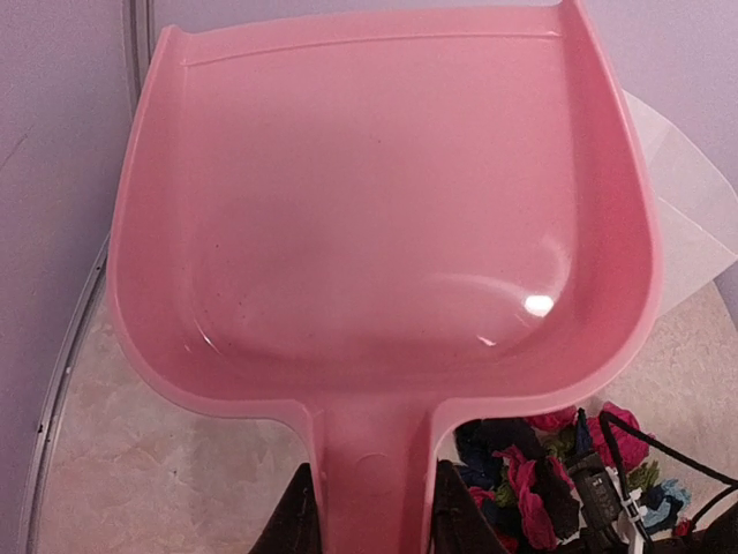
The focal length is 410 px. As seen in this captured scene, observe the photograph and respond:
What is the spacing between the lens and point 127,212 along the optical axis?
0.104 m

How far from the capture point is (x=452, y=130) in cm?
11.8

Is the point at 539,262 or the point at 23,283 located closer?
the point at 539,262

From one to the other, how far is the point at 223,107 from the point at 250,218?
4.1 cm

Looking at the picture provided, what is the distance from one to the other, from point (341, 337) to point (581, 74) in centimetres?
11.3

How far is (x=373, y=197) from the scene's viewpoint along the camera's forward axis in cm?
12.0

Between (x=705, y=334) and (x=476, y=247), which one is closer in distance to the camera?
(x=476, y=247)

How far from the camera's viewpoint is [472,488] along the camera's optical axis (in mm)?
330

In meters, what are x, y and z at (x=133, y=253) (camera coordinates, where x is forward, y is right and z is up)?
(0.104, -0.069, 0.007)

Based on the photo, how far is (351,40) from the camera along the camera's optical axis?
12.1cm

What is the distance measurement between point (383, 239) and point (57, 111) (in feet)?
1.258

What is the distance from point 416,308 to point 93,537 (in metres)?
0.347

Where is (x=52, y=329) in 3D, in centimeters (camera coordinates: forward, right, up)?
(34.3, -34.1, -5.5)

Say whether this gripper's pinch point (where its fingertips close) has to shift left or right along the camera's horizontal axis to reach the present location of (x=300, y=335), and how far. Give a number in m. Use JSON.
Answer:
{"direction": "left", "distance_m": 0.022}

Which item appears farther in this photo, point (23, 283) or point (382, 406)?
point (23, 283)

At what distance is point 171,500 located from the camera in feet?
0.924

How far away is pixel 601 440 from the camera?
1.264 feet

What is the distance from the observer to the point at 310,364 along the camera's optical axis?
11.7 cm

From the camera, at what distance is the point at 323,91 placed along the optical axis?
4.81 inches

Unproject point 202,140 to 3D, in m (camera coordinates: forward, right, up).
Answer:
(0.125, -0.057, 0.047)

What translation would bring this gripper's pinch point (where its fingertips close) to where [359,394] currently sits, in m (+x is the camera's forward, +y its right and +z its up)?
(-0.014, -0.003, 0.027)

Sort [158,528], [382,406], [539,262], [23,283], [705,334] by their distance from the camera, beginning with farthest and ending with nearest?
1. [705,334]
2. [23,283]
3. [158,528]
4. [539,262]
5. [382,406]

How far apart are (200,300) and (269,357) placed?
0.096 ft

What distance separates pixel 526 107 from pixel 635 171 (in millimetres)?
43

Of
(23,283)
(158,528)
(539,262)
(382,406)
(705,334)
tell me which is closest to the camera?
(382,406)

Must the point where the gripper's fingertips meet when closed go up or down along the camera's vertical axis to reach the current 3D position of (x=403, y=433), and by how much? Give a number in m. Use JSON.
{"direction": "up", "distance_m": 0.020}

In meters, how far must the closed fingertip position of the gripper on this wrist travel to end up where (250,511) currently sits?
0.269
